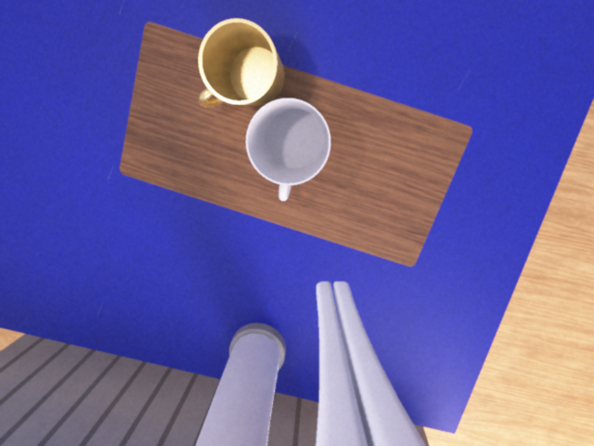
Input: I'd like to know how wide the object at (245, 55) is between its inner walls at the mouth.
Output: approx. 7.7 centimeters
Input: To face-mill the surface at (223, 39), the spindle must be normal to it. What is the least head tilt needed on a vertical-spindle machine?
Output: approx. 88 degrees
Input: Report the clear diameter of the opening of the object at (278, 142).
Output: approx. 9.2 centimeters
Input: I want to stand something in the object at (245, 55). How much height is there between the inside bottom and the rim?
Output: approx. 10.9 centimeters
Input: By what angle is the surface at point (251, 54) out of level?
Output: approx. 0 degrees
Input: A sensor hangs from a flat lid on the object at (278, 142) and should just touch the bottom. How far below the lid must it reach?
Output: approx. 10.4 centimeters
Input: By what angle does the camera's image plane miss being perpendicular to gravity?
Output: approx. 16 degrees
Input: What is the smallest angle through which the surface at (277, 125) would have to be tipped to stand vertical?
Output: approx. 89 degrees
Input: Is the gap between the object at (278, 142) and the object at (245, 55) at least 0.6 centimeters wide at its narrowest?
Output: yes
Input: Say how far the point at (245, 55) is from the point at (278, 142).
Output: approx. 12.1 centimeters
